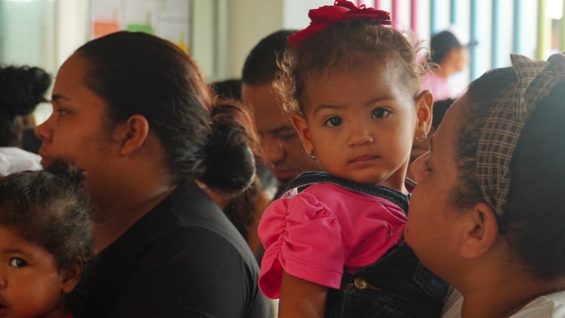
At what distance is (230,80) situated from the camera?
2933 mm

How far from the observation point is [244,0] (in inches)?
256

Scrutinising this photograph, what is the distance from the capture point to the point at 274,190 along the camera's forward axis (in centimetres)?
334

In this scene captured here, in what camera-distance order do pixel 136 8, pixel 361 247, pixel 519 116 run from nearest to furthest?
1. pixel 519 116
2. pixel 361 247
3. pixel 136 8

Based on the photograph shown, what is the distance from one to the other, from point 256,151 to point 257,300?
50 centimetres

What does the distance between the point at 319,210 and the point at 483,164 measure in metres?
0.34

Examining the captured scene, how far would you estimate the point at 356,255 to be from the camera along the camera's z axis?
4.47ft

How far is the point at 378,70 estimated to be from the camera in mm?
1416

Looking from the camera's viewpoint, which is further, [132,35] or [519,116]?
[132,35]

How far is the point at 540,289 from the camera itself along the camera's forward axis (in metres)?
1.13

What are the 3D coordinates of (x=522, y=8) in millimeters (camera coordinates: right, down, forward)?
(1558, -980, 4944)

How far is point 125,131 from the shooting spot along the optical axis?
1771 millimetres

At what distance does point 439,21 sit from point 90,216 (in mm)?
4471

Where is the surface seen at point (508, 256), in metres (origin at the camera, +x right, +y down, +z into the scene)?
(0.34, 0.15, 1.13)

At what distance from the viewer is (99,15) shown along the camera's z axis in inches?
259

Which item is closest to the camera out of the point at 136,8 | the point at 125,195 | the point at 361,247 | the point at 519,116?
the point at 519,116

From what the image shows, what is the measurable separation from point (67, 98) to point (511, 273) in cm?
111

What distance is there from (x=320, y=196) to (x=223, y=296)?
1.13ft

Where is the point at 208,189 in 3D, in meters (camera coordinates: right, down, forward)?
(-0.20, 0.08, 2.08)

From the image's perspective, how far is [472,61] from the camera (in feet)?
17.3

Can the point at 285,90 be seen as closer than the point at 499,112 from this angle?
No

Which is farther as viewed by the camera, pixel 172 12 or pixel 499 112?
pixel 172 12

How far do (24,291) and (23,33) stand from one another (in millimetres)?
5122
